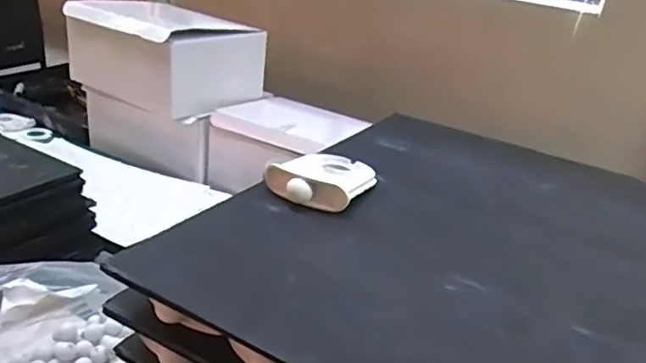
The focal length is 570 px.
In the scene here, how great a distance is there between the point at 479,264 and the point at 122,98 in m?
0.740

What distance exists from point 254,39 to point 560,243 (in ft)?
2.056

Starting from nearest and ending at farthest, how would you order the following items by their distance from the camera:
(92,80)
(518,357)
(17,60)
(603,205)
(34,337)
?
(518,357) < (603,205) < (34,337) < (92,80) < (17,60)

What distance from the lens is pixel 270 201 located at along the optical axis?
0.361 meters

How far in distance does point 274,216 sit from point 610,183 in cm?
28.6

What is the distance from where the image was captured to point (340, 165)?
40.4 centimetres

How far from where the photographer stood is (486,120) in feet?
4.605

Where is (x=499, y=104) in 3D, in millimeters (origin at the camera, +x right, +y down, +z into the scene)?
(433, -188, 1405)

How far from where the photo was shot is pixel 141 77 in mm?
861

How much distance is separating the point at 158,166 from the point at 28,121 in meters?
0.298

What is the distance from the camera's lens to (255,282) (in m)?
0.280

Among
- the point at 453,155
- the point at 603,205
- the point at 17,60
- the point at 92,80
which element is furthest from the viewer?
the point at 17,60

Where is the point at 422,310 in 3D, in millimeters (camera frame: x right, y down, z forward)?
(47, 61, 273)

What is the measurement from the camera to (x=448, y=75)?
4.878ft

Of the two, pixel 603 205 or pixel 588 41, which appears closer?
pixel 603 205

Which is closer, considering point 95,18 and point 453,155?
point 453,155

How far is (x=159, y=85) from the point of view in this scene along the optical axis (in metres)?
0.848

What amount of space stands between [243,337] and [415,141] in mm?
288

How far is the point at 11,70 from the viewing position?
1.199m

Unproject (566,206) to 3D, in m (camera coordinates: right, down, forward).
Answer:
(0.171, 0.018, 0.403)

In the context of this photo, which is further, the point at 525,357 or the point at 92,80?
the point at 92,80

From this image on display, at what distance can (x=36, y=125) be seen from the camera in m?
1.042

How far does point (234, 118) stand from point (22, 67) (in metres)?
0.634
